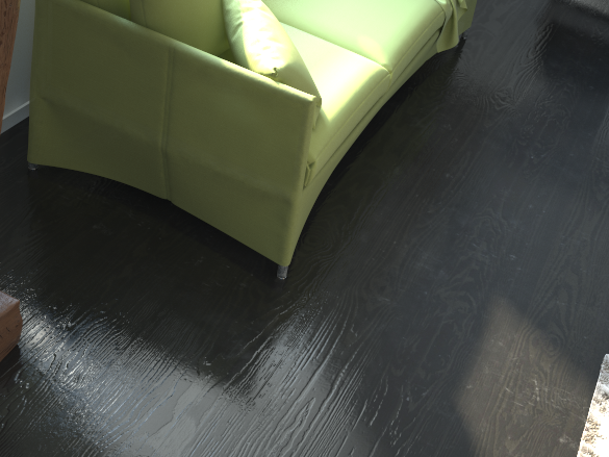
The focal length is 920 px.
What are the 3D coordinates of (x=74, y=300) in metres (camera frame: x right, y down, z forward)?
(-0.62, 0.20, 2.58)

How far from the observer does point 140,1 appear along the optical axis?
2.56 metres

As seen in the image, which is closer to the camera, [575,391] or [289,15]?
[575,391]

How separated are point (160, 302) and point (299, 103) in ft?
2.24

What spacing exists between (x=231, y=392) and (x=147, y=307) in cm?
37

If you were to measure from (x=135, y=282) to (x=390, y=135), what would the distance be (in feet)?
4.28

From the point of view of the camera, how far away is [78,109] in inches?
110

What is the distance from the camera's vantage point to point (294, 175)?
102 inches

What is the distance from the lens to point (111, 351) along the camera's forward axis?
2460mm

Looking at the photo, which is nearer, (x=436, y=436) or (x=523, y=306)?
(x=436, y=436)

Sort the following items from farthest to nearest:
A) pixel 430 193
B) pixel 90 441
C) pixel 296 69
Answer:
pixel 430 193 > pixel 296 69 > pixel 90 441

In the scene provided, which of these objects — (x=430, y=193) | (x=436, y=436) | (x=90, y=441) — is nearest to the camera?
(x=90, y=441)

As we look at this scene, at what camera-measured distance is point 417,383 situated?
8.41 feet

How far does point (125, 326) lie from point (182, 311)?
0.17 metres

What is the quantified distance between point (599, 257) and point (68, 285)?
1.79 metres

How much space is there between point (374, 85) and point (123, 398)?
1289 mm

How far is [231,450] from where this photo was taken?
2276 millimetres

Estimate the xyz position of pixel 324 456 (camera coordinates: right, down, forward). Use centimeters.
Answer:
(5, 58, 231)

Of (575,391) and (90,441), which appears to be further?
(575,391)

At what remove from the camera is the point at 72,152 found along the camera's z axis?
293 cm

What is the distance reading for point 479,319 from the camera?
2826 mm

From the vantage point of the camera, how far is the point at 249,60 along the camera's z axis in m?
2.58

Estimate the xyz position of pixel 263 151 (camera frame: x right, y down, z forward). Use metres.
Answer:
(-0.11, -0.21, 2.60)
